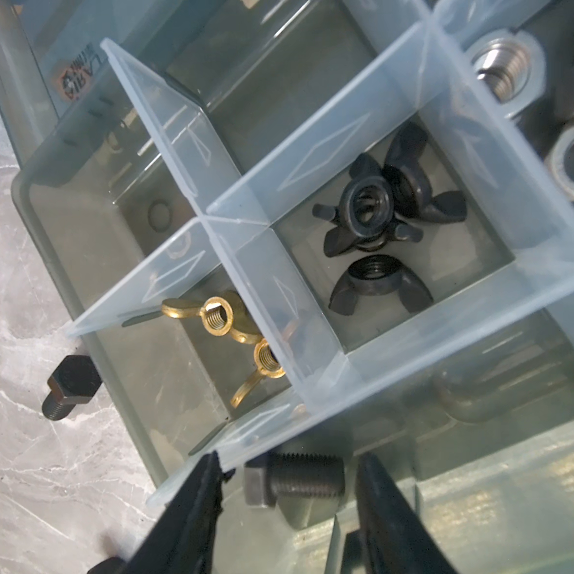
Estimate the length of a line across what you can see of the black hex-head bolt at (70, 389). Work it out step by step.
Real size ≈ 2.2 cm
Opposite edges: (52, 374), (86, 402)
Size in the image = √((86 - 52)² + (402 - 374)²) = 44 px
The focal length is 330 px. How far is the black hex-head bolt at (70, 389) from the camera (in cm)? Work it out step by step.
Depth = focal length · real size / size in the image = 330 · 2.2 / 44 = 16.5 cm
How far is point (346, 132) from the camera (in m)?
0.10
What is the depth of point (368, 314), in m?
0.14
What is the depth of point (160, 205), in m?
0.17
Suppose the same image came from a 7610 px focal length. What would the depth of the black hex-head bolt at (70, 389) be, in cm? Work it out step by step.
Depth = focal length · real size / size in the image = 7610 · 2.2 / 44 = 380.5 cm
